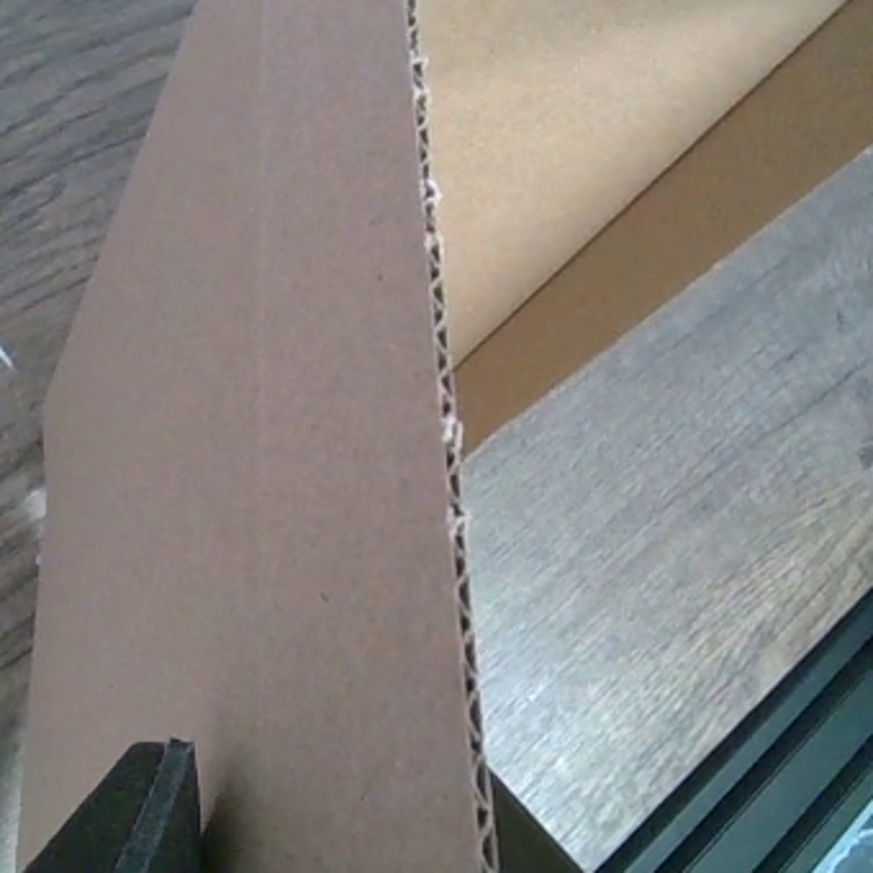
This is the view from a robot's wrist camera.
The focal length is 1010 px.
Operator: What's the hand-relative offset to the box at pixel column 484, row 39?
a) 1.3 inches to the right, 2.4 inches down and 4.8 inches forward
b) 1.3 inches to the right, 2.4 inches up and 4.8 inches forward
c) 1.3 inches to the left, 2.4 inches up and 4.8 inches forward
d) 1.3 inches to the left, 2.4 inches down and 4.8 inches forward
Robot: b)
